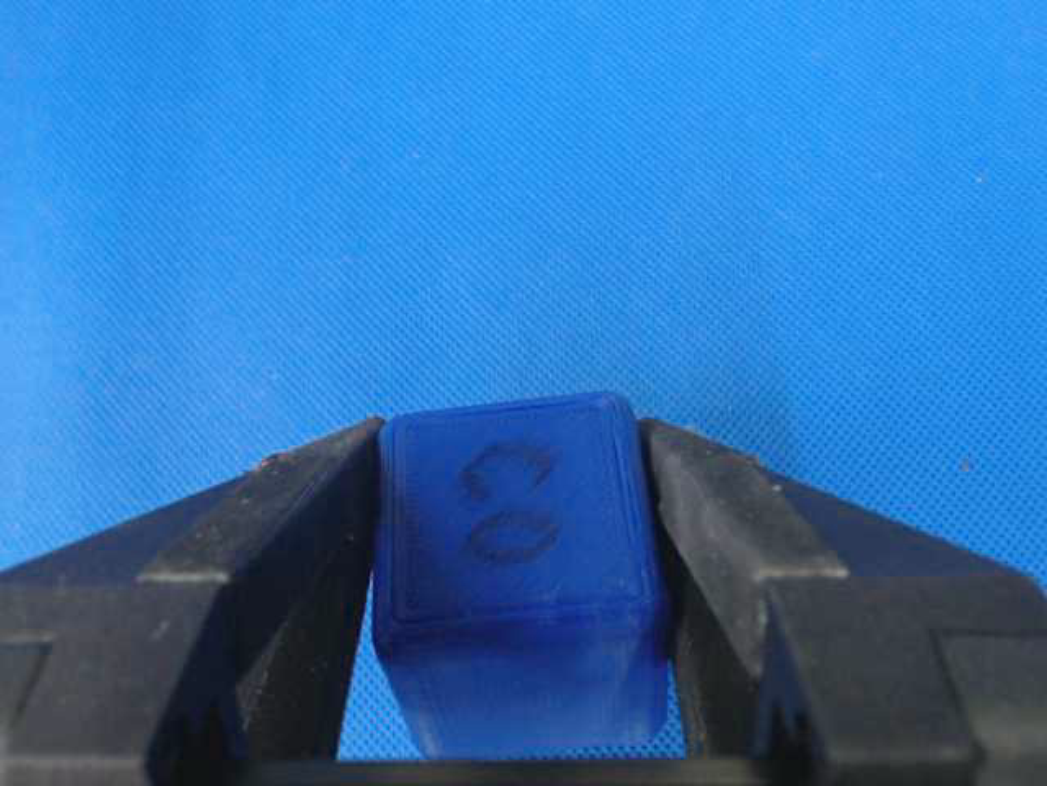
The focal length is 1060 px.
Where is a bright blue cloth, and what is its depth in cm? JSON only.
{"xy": [292, 220], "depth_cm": 21.9}
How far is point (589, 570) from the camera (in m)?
0.13
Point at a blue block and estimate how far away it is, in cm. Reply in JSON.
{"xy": [521, 605], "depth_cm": 12.6}
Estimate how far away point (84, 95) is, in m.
0.23
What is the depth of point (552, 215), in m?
0.22
